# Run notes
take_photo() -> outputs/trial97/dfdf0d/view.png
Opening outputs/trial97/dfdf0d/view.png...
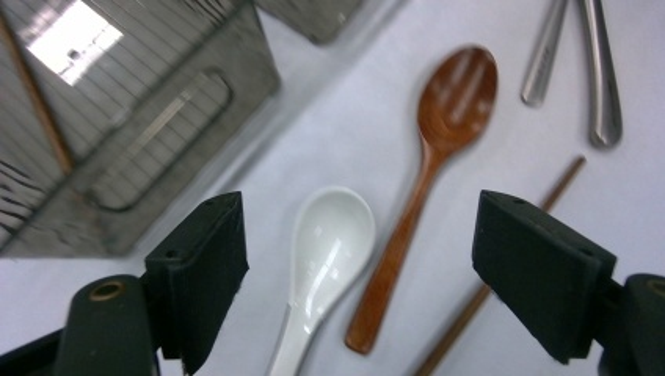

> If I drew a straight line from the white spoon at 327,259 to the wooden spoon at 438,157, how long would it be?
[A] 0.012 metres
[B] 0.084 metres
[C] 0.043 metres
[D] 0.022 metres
[B]
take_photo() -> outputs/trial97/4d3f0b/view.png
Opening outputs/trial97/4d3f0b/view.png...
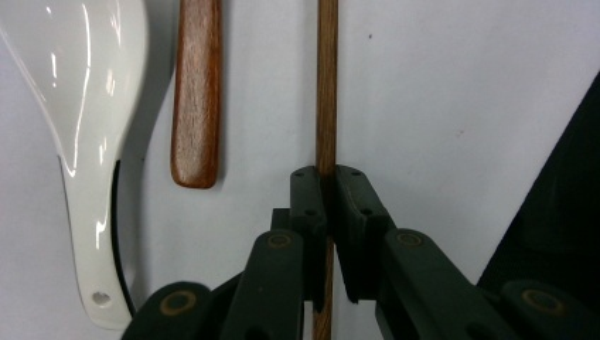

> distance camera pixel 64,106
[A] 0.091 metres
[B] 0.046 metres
[A]
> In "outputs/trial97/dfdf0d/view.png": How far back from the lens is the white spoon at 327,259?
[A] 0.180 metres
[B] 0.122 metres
[A]
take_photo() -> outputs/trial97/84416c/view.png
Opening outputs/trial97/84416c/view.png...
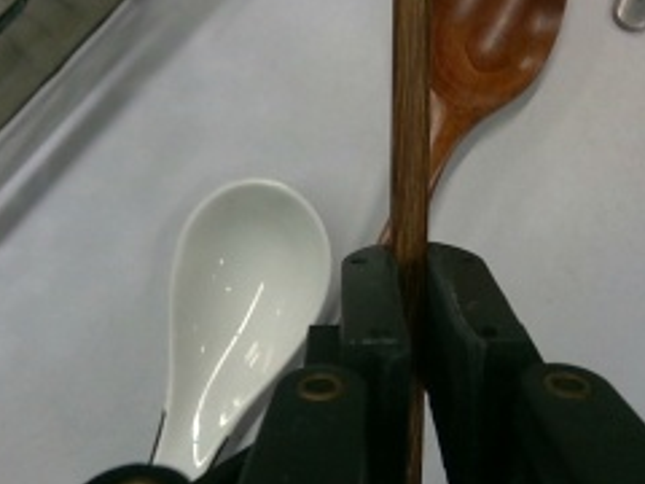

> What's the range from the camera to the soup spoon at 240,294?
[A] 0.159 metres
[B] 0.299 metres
[A]
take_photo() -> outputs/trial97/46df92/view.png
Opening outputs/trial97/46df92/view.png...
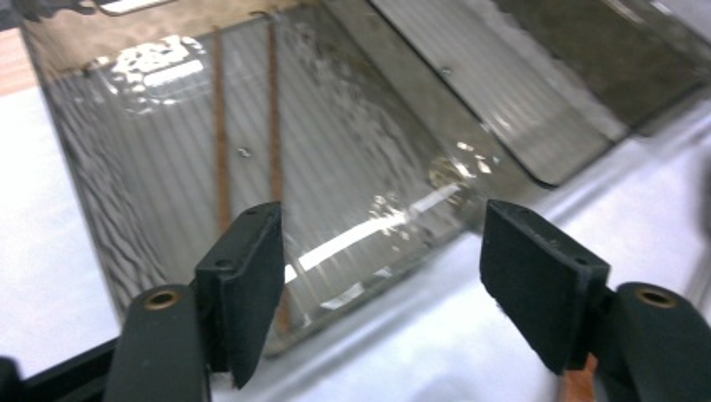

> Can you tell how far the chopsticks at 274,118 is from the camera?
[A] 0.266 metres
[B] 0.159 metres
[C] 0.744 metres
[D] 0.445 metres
[A]
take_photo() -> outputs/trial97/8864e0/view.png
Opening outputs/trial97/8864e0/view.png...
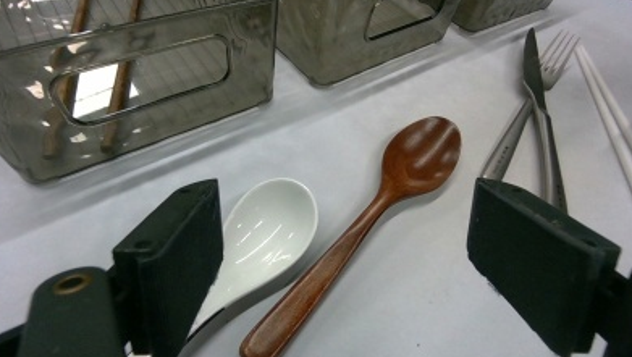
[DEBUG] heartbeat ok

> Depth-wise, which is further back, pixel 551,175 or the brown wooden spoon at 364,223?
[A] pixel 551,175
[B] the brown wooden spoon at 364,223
[A]
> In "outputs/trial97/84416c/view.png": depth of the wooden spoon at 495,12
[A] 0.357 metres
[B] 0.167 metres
[B]
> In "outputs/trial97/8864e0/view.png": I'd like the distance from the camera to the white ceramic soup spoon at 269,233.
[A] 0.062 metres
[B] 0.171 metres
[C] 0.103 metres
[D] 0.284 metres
[B]
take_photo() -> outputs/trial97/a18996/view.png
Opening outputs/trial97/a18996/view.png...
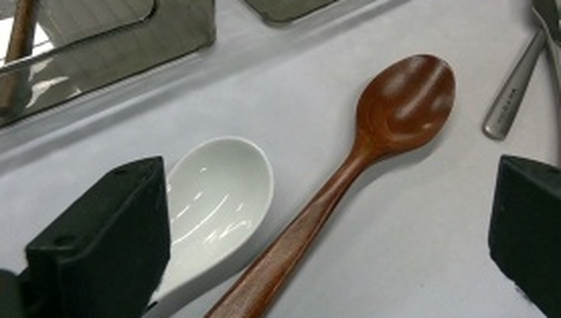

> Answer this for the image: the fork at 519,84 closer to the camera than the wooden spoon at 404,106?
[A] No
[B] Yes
[A]
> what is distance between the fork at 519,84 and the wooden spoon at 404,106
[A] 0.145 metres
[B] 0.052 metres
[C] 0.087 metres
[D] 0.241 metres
[C]
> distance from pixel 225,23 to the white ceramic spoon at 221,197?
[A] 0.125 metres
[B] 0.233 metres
[A]
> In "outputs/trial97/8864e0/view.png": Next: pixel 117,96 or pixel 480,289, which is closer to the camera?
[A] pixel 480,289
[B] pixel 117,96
[A]
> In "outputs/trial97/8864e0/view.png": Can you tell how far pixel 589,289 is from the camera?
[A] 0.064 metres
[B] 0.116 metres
[A]
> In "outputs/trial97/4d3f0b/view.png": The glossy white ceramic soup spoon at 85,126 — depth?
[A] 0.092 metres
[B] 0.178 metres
[A]
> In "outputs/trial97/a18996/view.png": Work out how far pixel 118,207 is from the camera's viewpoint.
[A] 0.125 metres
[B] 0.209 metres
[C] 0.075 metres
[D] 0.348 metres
[C]
